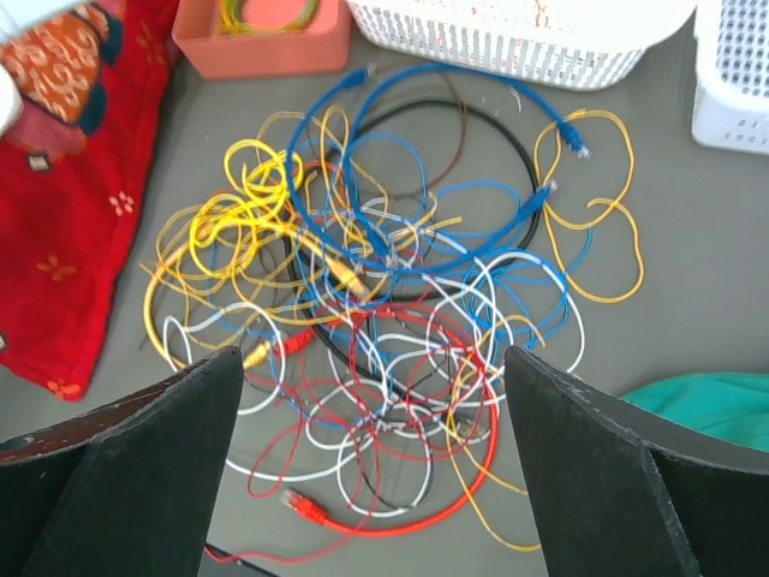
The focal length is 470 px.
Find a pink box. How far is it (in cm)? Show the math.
Position in the image: (258, 49)
Endpoints: (173, 39), (350, 39)
Size in pixels = 350 - 173 = 177 px
True size ≈ 19.3 cm
Depth = focal length * true size / size in pixels = 470 * 19.3 / 177 = 51.2 cm
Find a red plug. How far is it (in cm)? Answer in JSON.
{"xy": [306, 509], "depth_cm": 39.4}
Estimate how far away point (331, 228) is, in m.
0.47
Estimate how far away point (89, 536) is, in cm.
7.0
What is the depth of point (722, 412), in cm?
32.2
